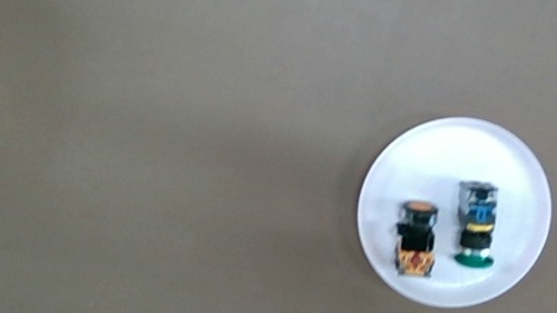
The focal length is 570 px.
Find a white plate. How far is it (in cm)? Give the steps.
Location: (438, 155)
Edges: (357, 212), (550, 212)
Size in pixels = 550 - 357 = 193 px
True size ≈ 18.6 cm
Distance = focal length * true size / size in pixels = 570 * 18.6 / 193 = 54.9 cm
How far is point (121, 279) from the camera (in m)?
0.563
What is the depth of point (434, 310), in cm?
57.4
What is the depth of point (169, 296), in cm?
56.6
